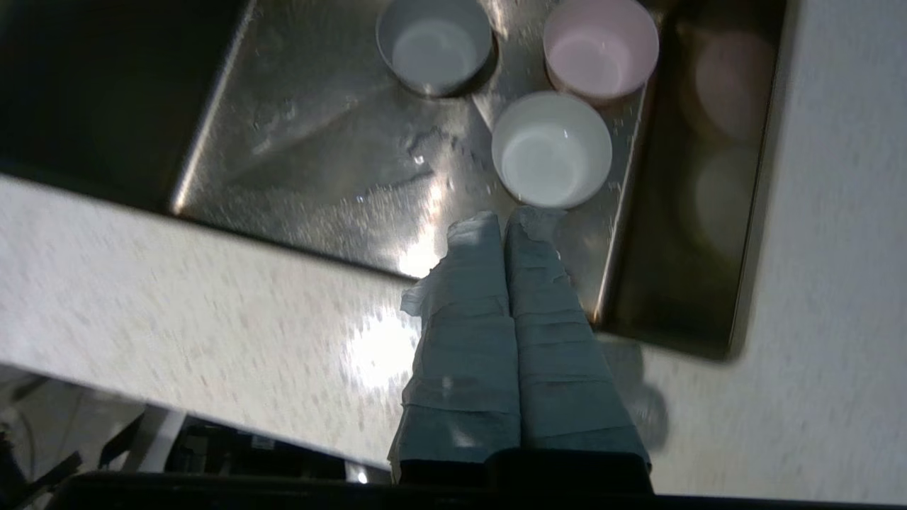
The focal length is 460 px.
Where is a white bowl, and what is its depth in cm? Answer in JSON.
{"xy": [551, 148], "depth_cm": 50.6}
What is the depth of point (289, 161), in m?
0.516
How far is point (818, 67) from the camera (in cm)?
28.6
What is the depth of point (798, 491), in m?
0.244
